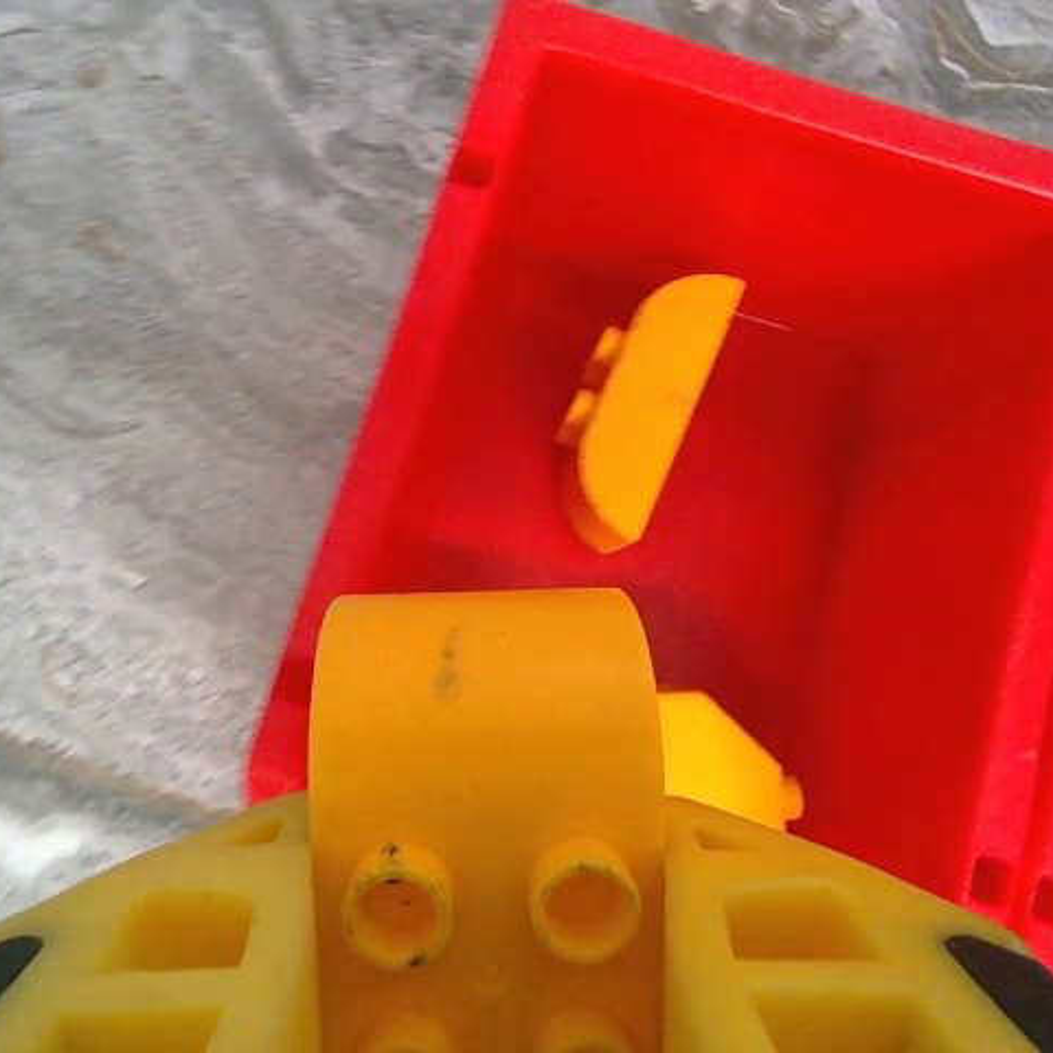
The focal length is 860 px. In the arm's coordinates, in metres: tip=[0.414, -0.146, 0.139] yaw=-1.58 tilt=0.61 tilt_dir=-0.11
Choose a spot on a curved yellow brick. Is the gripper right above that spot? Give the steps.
Curved yellow brick: at (481, 746)
Spot straight below the gripper: (485, 851)
Offset right in the image ≈ -0.002 m
Offset up in the image ≈ 0.013 m
Image right, in the arm's axes = (cos(yaw), sin(yaw)) = (cos(-1.58), sin(-1.58)) = (-0.009, -1.000)
Image up, in the arm's axes = (-sin(yaw), cos(yaw)) = (1.000, -0.009)
Move = offset right · image right + offset up · image up = -0.002 · (-0.009, -1.000) + 0.013 · (1.000, -0.009) = (0.013, 0.002) m
Goal = tip + move = (0.414, -0.146) + (0.013, 0.002) = (0.427, -0.144) m
Distance to move = √(0.013² + 0.002²) = 0.013 m
Lined up (within 0.02 m)? 0.013 < 0.02, so yes
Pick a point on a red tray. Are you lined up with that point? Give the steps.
Red tray: at (398, 439)
Spot straight below the gripper: (485, 851)
Offset right in the image ≈ -0.012 m
Offset up in the image ≈ 0.056 m
Image right, in the arm's axes = (cos(yaw), sin(yaw)) = (cos(-1.58), sin(-1.58)) = (-0.009, -1.000)
Image up, in the arm's axes = (-sin(yaw), cos(yaw)) = (1.000, -0.009)
Move = offset right · image right + offset up · image up = -0.012 · (-0.009, -1.000) + 0.056 · (1.000, -0.009) = (0.056, 0.011) m
Goal = tip + move = (0.414, -0.146) + (0.056, 0.011) = (0.470, -0.135) m
Distance to move = √(0.056² + 0.011²) = 0.057 m
Lined up (within 0.02 m)? 0.057 ≥ 0.02, so no
